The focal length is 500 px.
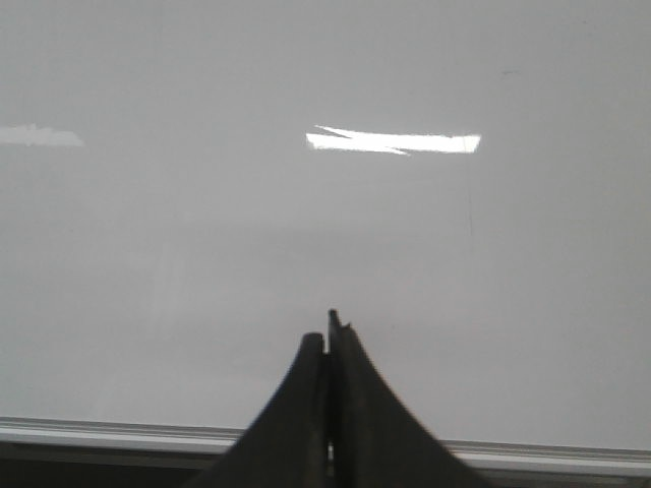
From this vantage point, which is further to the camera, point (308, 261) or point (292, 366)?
point (308, 261)

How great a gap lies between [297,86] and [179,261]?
144 millimetres

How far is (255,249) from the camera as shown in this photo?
0.344 metres

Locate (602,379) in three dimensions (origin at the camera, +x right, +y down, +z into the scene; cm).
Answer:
(18.6, 9.8, 33.5)

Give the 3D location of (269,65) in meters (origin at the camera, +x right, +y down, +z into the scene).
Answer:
(-0.035, -0.110, 0.331)

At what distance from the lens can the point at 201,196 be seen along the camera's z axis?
0.343m

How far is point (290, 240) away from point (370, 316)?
7.6cm

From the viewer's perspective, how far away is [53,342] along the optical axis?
362mm

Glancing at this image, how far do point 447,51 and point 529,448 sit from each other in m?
0.270

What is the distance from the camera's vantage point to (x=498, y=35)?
1.051 feet

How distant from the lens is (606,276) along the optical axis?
1.081 feet

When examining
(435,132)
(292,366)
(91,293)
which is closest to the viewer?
(292,366)

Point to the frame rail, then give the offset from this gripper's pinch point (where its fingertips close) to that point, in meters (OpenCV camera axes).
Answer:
(123, 432), offset (-0.145, 0.111, 0.245)

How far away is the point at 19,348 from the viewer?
36.4cm

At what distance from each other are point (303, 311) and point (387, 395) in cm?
26.5

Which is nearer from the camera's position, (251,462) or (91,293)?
(251,462)

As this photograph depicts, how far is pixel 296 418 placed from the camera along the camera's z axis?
0.255 ft

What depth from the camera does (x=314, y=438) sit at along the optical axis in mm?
73
